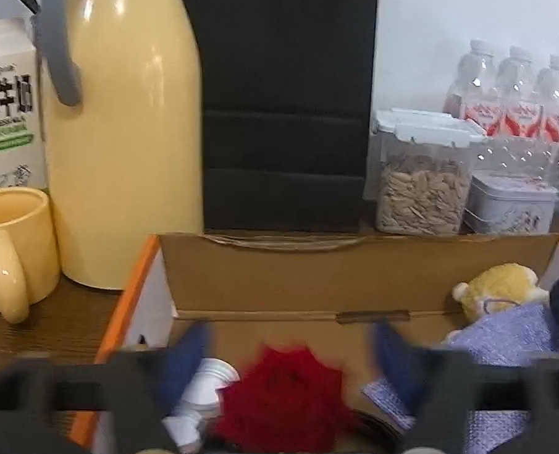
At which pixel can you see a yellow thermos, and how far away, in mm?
(128, 121), 325 mm

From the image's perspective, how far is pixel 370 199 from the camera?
0.545 meters

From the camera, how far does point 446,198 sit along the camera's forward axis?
0.476 meters

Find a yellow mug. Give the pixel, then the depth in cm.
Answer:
[4, 252], 28.5 cm

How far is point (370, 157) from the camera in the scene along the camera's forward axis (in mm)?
522

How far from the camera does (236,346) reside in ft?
1.026

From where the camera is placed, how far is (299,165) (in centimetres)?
48.3

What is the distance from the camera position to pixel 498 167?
0.549 m

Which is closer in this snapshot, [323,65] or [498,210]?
[323,65]

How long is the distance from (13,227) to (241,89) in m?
0.263

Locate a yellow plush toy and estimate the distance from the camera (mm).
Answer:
[498, 289], 299 mm

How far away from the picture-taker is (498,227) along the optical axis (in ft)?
1.618

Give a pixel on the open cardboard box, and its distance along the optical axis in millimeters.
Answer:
(356, 276), 335 millimeters

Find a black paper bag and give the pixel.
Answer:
(288, 73)

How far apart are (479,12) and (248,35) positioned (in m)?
0.322

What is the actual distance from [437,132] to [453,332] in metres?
0.216

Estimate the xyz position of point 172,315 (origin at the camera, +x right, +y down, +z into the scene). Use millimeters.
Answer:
(-79, 65, 331)

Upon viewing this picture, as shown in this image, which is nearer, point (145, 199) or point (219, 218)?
point (145, 199)

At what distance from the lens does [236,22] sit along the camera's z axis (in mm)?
435

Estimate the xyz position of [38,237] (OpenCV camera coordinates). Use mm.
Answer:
(-193, 9, 334)

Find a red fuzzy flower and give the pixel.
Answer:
(285, 403)

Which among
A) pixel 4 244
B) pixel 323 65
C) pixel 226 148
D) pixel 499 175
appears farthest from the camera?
pixel 499 175

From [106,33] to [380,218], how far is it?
0.341 m
